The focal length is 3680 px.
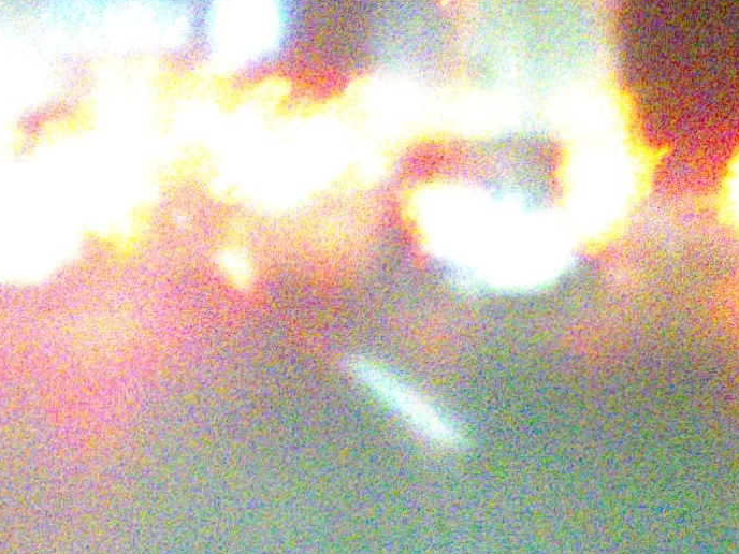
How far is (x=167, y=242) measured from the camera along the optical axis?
1136 inches

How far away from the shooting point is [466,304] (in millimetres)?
27775

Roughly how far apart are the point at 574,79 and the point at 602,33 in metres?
0.83

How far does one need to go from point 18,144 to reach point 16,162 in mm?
148

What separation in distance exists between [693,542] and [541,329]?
14.1m

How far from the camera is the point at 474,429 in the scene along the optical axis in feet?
58.8

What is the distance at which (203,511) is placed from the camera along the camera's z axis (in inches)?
568

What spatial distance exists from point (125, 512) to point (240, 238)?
1479 centimetres

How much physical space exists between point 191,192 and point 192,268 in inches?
23.1

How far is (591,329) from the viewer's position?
2792 centimetres

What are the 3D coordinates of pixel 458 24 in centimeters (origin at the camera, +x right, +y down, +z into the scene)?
(136, -388, 5695)

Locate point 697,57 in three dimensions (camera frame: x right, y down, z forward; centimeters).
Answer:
(505, -336, 5720)

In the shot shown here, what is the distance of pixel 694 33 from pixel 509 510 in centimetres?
4318

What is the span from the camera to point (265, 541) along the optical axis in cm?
1325

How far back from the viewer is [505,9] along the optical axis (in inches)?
2246

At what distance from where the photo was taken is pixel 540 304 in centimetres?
2784

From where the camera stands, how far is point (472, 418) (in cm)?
1880

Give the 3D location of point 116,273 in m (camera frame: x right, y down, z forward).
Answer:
(-1.98, -0.02, 28.79)
